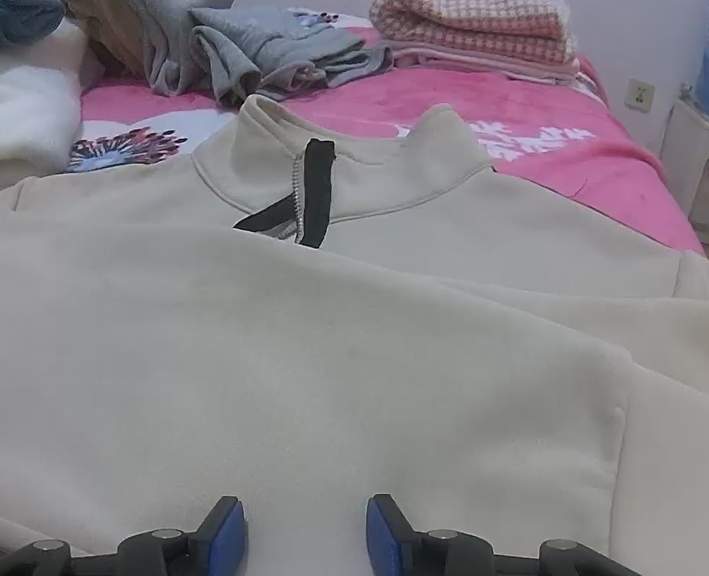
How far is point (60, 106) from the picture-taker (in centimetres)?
40.7

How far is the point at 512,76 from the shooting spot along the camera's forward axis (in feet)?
1.930

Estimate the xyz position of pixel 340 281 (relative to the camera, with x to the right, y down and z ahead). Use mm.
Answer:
(-6, -3, 219)

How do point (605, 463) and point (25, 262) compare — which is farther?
point (25, 262)

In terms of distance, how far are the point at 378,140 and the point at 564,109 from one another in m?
0.269

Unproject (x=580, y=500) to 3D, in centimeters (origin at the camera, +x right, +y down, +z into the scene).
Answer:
(6.9, 6.0, 14.3)

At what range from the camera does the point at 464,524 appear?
0.143 m

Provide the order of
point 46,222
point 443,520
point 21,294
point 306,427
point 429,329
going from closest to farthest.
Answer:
point 443,520 → point 306,427 → point 429,329 → point 21,294 → point 46,222

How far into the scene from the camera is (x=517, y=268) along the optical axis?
0.829 feet

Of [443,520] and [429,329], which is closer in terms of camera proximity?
[443,520]

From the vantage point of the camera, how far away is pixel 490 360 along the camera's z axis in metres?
0.186

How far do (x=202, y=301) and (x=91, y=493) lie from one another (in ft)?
0.311

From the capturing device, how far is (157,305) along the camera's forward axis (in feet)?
0.727

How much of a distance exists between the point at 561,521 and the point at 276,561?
0.274ft

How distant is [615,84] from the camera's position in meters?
1.476

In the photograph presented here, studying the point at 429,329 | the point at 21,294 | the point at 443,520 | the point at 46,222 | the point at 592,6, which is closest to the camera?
the point at 443,520

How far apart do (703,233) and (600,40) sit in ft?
2.124

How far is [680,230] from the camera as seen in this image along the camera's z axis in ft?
1.092

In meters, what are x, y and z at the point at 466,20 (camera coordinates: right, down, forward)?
(0.131, -0.312, 0.565)

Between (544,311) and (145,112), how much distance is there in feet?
1.421

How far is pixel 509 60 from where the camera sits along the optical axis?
58.1 cm

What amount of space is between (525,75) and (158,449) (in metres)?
0.586
